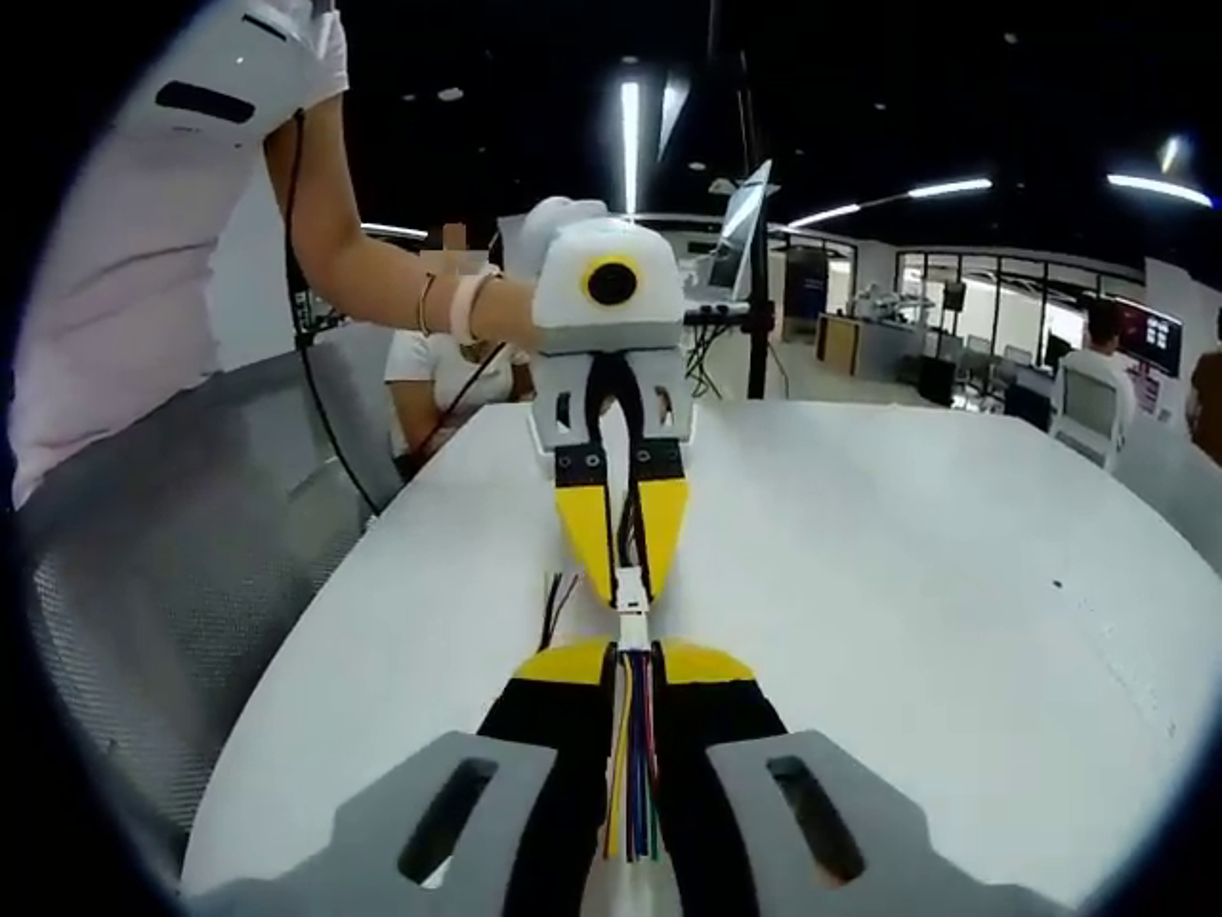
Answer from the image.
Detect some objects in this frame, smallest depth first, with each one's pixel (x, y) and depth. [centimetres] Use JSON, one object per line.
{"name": "computer monitor", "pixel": [730, 272], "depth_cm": 60.5}
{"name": "white chair", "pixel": [951, 348], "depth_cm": 376.6}

